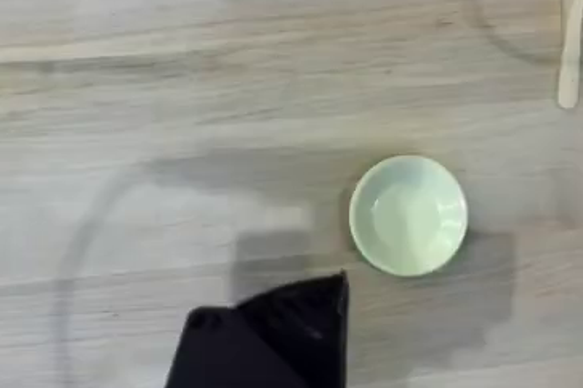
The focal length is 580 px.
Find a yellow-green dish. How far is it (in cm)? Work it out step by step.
Location: (407, 215)
Edge pixels: (348, 216), (468, 216)
Apparent span = 468 - 348 = 120 px
Actual span ~ 8.1 cm
Distance = focal length * actual span / apparent span = 580 * 8.1 / 120 = 39.1 cm
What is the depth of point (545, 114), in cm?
40.7
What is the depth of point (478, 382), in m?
0.409
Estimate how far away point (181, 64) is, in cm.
37.5
